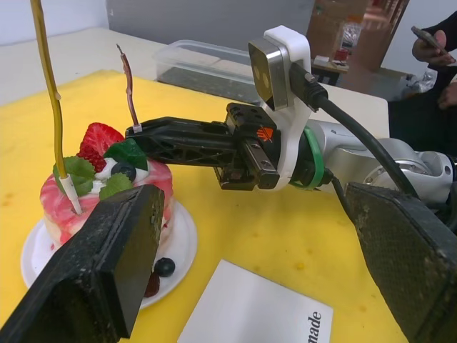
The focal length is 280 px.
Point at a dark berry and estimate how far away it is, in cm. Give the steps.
Pixel: (126, 168)
Opposite edges: (114, 166), (136, 174)
Size in the image = √((136 - 114)² + (174 - 166)²) = 23 px
True size ≈ 1.3 cm
Depth = focal length · true size / size in the image = 280 · 1.3 / 23 = 15.8 cm
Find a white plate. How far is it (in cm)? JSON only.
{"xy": [180, 246], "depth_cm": 21.1}
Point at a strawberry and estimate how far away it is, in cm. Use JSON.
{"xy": [88, 153], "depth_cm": 16.1}
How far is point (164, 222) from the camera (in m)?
0.19
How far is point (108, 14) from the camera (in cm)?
82.4
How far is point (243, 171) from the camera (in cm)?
20.4
